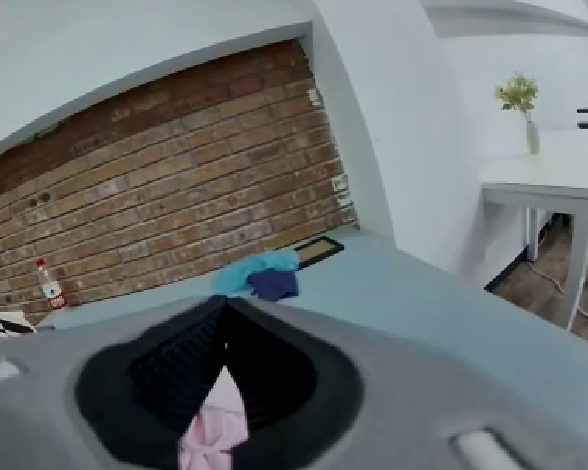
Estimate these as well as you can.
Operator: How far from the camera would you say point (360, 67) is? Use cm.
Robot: 55.8 cm or so.
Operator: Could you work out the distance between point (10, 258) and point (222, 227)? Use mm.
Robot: Looks like 936 mm.
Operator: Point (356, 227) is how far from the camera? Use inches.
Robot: Roughly 34.6 in.
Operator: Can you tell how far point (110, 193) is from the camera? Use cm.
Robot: Somewhere near 61.3 cm.
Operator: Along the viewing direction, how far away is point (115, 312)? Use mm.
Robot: Estimated at 623 mm.
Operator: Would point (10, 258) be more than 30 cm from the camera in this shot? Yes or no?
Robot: Yes
